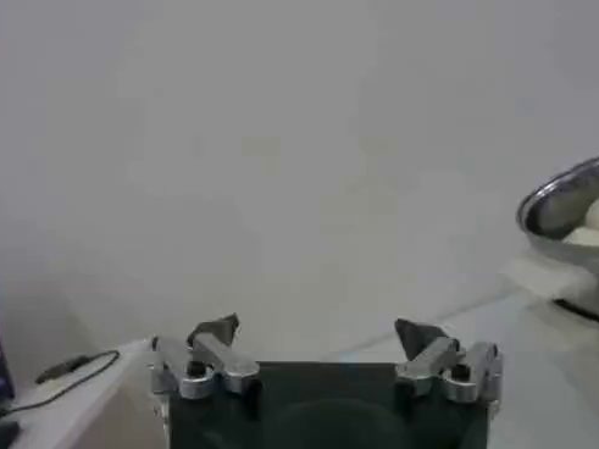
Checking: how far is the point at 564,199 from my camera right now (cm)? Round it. That's 48 cm.
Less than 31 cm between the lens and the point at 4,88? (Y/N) N
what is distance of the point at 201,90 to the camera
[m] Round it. It's 0.66 m away.
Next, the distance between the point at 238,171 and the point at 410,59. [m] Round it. About 0.33 m apart.
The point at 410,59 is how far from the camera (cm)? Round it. Maybe 62 cm.
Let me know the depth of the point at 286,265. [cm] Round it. Somewhere near 73 cm.
